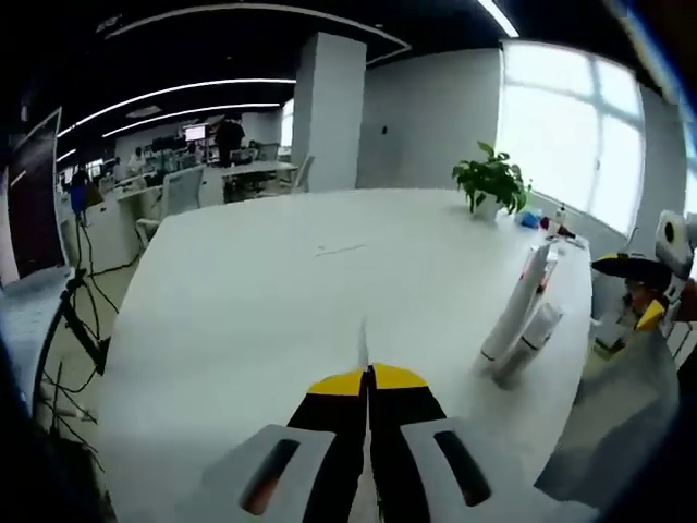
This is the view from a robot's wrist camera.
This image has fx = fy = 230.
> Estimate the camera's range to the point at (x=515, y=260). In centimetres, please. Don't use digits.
sixty centimetres
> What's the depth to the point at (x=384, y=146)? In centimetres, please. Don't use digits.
three hundred twenty-eight centimetres
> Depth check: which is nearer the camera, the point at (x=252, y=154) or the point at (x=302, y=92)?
the point at (x=302, y=92)
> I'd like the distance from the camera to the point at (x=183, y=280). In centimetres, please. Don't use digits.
thirty-eight centimetres
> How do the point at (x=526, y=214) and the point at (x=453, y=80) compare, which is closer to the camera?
the point at (x=526, y=214)
